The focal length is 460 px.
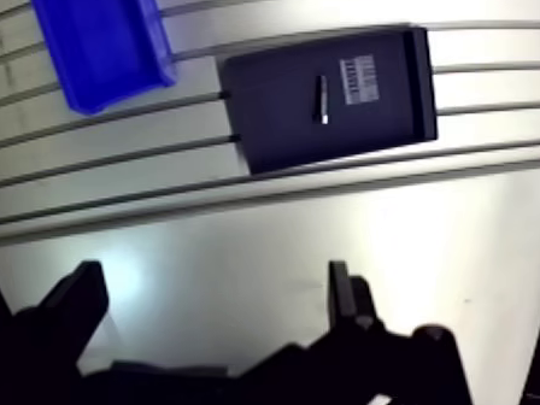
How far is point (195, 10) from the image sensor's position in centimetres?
45.3

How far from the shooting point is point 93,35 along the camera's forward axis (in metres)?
0.45

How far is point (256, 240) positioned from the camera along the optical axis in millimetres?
550

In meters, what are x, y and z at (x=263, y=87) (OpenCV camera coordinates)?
(-0.008, -0.121, 0.478)

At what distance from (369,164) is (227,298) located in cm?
24.5

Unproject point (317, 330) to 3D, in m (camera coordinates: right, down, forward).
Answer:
(0.064, 0.174, 0.608)

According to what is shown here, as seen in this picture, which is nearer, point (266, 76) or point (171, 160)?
point (266, 76)

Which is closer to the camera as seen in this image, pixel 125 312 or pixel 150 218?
pixel 150 218

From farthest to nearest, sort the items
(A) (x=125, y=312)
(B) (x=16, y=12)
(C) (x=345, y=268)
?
(A) (x=125, y=312)
(B) (x=16, y=12)
(C) (x=345, y=268)

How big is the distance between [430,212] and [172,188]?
310 mm

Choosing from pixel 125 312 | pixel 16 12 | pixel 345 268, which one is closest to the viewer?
pixel 345 268

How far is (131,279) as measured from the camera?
0.57 m

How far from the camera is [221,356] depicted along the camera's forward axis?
625 millimetres

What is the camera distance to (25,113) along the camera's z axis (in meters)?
0.48

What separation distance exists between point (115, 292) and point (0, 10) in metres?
0.38

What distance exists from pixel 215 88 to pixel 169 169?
0.11 metres

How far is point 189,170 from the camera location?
20.57 inches

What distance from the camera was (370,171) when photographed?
0.53 metres

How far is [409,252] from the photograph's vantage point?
0.56m

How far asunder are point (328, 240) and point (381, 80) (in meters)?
0.20

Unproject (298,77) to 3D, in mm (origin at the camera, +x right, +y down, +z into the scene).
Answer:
(29, -131, 474)

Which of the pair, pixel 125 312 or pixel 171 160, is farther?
pixel 125 312

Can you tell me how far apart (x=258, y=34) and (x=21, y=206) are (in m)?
0.36
